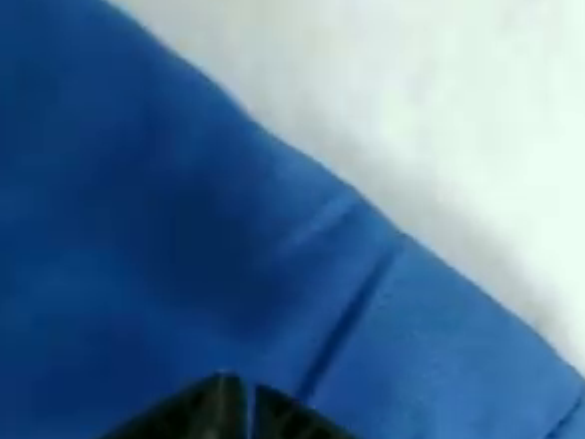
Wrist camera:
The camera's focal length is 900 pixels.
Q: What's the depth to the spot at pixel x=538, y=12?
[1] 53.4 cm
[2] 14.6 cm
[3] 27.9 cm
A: [2]
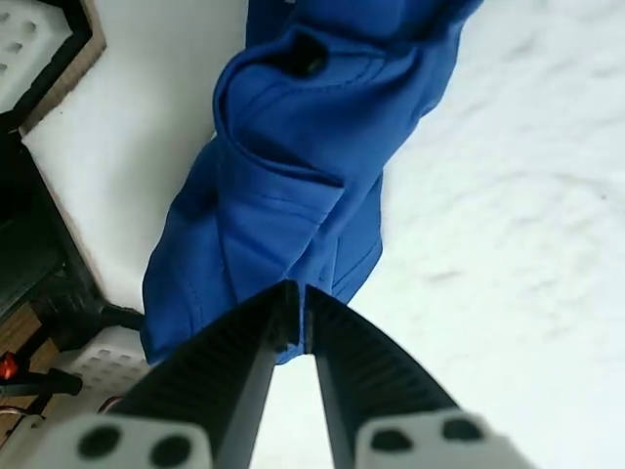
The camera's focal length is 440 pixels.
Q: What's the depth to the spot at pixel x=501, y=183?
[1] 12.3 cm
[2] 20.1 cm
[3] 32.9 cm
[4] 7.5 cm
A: [2]
